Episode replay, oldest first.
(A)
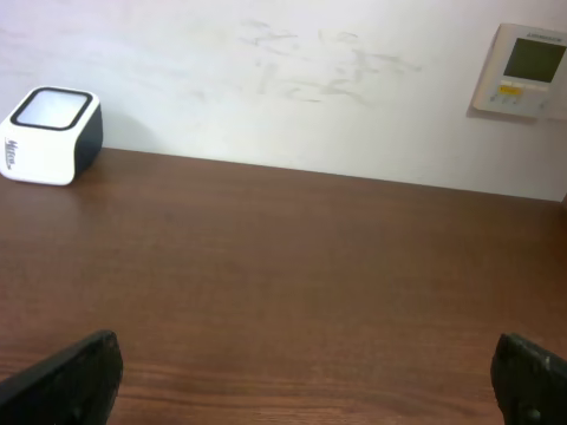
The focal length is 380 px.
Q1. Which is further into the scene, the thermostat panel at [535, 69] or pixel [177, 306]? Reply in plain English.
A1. The farther one is the thermostat panel at [535, 69].

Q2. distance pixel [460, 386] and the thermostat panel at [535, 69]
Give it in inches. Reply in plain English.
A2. Around 20.7 inches.

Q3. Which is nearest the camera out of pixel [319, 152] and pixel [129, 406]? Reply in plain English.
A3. I'd say pixel [129, 406].

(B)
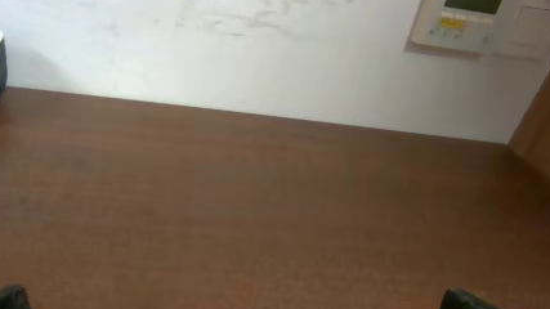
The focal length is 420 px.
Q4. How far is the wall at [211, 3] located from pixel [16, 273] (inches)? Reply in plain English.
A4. Estimated: 16.3 inches.

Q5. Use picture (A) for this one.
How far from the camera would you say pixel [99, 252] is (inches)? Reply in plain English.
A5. Roughly 15.3 inches.

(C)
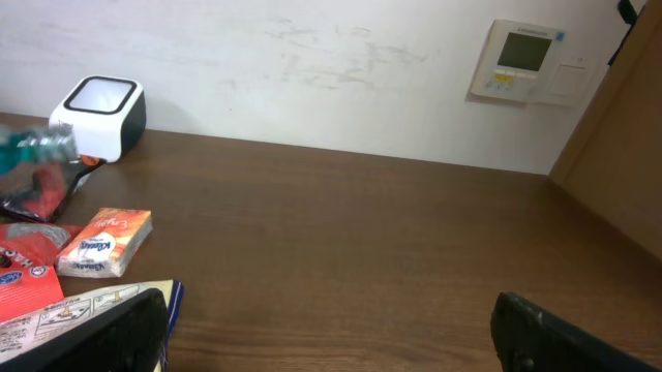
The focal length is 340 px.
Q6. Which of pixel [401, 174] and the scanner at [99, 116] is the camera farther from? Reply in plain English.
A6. The more distant is pixel [401, 174].

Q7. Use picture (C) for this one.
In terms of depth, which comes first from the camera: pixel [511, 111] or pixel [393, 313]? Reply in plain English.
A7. Pixel [393, 313].

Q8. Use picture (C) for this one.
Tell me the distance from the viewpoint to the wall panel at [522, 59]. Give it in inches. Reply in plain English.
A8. Roughly 23.6 inches.

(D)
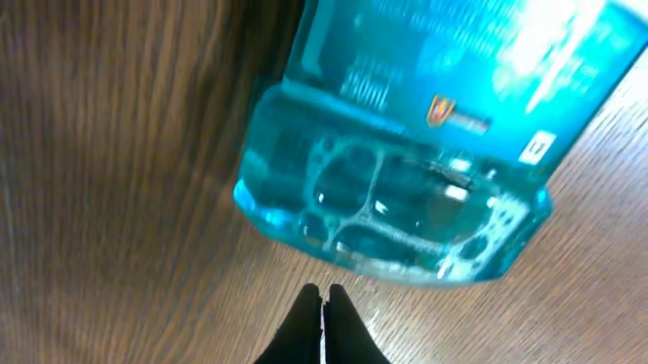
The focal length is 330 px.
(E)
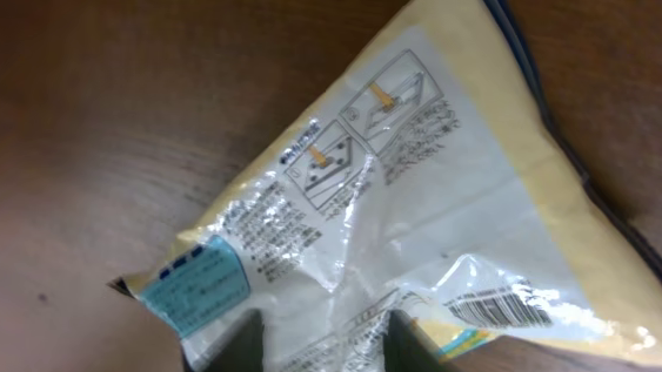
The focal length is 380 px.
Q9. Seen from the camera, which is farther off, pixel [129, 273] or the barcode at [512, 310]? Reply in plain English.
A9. Probably pixel [129, 273].

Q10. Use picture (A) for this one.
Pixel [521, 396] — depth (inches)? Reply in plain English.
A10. 3.1 inches, roughly.

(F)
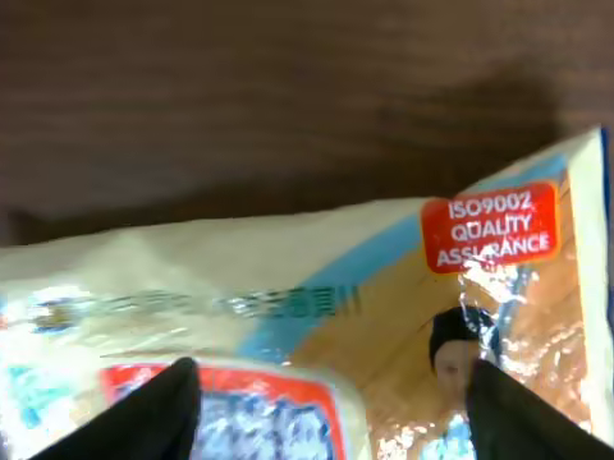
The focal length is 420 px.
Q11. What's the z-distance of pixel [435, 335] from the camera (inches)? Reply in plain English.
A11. Roughly 4.0 inches from the viewpoint.

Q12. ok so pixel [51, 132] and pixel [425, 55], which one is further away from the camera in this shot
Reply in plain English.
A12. Looks like pixel [51, 132].

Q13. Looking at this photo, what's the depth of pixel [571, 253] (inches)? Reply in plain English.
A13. Maybe 3.6 inches.

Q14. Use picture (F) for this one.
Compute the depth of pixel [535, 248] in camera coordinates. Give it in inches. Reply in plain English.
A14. It's 3.6 inches away.

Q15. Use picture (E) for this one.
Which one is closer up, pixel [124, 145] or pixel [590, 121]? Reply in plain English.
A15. pixel [590, 121]

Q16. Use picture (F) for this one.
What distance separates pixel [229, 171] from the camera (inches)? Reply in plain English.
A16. Estimated at 5.7 inches.

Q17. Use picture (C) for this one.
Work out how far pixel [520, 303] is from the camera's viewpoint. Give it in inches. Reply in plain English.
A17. Roughly 3.3 inches from the viewpoint.

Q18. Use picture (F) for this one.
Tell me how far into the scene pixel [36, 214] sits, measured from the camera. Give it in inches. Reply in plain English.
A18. Pixel [36, 214] sits about 6.9 inches away.

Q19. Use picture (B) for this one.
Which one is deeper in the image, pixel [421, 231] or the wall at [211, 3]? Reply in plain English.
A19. Farther: the wall at [211, 3]

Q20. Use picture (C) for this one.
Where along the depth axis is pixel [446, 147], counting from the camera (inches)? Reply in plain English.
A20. 26.3 inches.

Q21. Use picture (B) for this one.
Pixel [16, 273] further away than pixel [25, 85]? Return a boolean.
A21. false

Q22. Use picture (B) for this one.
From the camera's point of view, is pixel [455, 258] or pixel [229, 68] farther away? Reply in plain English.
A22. Farther: pixel [229, 68]

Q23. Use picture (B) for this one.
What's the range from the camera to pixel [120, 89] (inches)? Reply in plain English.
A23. Close to 23.3 inches.

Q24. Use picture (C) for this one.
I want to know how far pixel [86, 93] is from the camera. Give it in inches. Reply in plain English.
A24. 18.8 inches or so.

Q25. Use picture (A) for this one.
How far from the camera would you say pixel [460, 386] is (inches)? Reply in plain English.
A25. About 11.7 inches.

